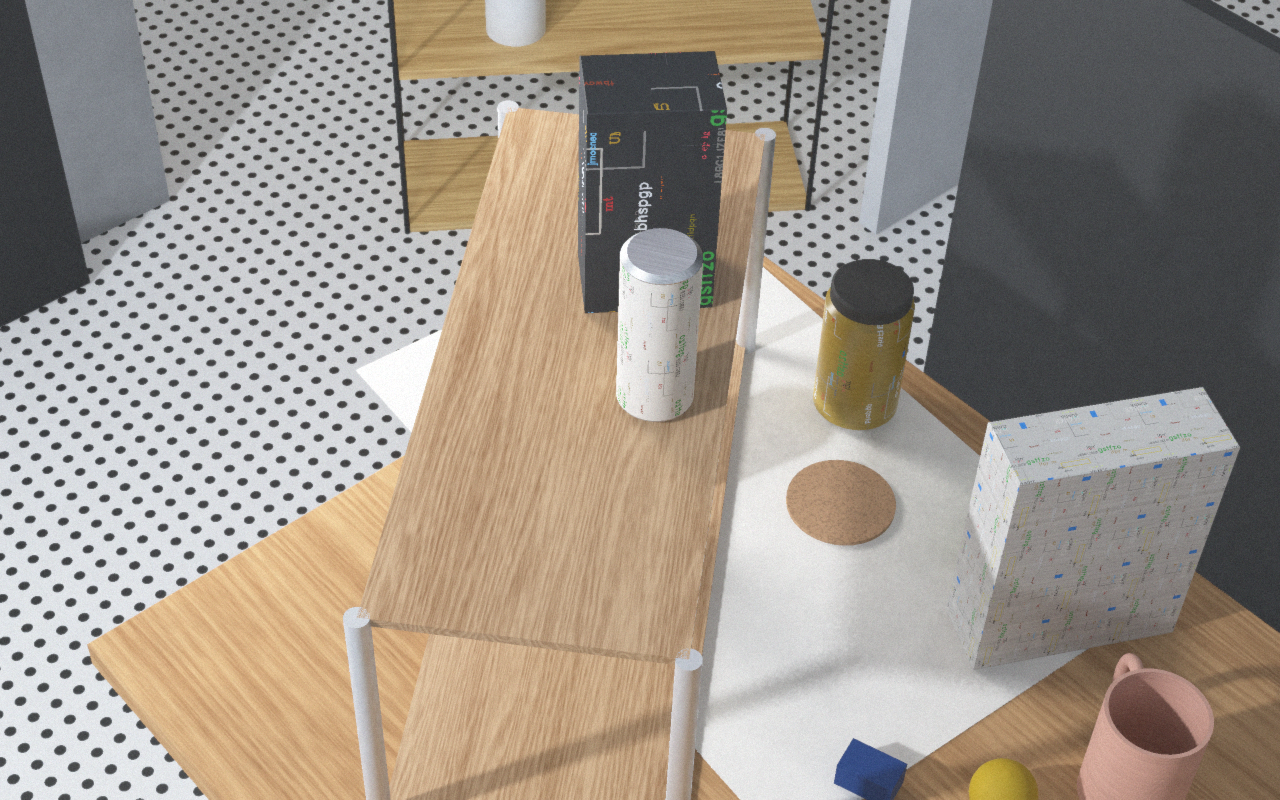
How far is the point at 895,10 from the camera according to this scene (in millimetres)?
2924

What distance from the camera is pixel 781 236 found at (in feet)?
10.529

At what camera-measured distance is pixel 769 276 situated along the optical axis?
1791 mm

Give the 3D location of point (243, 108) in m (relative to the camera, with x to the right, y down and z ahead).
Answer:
(-0.684, -0.503, 3.402)

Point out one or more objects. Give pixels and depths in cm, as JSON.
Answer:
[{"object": "box", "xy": [647, 161], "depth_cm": 131.3}, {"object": "mug", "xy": [1152, 726], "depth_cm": 141.3}]

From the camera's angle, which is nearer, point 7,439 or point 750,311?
point 750,311

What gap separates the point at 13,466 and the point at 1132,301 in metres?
1.644

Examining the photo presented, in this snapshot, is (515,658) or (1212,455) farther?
(515,658)

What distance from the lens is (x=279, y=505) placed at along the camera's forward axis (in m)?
2.778

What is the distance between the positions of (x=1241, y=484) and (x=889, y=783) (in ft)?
2.357

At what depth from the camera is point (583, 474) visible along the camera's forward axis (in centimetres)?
130.1

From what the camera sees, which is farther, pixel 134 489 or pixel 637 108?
pixel 134 489

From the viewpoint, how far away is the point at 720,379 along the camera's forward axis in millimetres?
1366

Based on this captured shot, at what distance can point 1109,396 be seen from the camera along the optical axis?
2.030m

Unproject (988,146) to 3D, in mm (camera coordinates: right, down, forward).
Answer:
(352, -256, 1990)

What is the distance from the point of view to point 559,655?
58.24 inches

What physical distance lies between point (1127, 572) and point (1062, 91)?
23.73 inches

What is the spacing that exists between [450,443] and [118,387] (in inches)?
68.44
